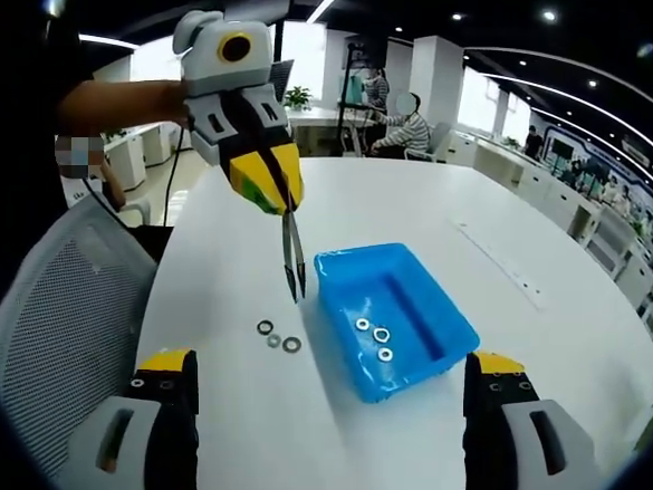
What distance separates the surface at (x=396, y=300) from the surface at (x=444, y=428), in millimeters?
approximately 168 mm

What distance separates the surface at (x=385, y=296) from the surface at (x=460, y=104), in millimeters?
approximately 5212 mm

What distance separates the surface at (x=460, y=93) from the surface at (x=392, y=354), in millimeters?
approximately 5022 mm

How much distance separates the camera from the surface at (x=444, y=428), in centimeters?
approximately 15.0 cm

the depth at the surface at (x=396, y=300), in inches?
approximately 11.1 in

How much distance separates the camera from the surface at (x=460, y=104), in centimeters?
approximately 364.0 cm

